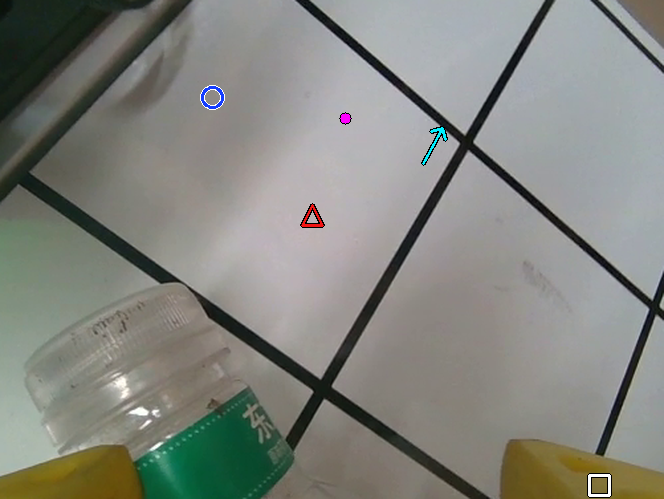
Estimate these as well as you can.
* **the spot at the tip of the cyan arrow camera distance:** 185 mm
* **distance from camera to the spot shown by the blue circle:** 154 mm
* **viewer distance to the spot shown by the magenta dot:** 171 mm
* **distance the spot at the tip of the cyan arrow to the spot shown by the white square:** 135 mm
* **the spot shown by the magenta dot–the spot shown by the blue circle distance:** 43 mm
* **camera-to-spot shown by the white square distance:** 71 mm
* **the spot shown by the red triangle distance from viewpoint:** 159 mm
